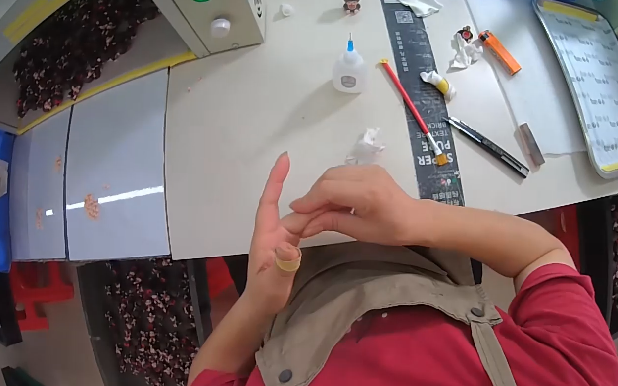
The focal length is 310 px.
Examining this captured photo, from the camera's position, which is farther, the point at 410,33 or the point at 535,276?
the point at 410,33

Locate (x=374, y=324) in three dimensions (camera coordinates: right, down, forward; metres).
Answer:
(0.058, 0.124, 0.262)

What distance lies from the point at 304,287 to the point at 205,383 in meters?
0.216

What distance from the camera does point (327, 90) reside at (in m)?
0.393

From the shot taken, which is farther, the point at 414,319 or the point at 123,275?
the point at 123,275

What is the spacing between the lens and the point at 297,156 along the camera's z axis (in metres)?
0.386

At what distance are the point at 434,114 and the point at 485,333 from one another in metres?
0.279

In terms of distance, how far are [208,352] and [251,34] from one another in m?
0.419

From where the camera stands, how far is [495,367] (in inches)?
6.85

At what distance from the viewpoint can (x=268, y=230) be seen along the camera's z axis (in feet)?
0.841

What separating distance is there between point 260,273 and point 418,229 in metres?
0.149

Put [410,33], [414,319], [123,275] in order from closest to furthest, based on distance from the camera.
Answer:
[414,319]
[410,33]
[123,275]

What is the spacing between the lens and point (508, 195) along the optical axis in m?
0.347

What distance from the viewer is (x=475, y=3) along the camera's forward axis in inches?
15.04

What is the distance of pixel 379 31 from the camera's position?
393mm

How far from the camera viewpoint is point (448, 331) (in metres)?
0.226

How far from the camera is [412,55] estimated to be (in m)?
0.384

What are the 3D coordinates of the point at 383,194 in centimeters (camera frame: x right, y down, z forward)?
(6.2, 0.1, 25.1)

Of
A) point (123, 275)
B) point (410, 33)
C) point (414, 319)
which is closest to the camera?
point (414, 319)

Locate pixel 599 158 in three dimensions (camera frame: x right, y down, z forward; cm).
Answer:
(46.7, -6.0, 32.3)

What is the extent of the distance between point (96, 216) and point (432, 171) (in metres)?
0.521

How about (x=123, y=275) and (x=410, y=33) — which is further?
(x=123, y=275)

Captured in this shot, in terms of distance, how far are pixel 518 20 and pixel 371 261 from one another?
1.632 feet
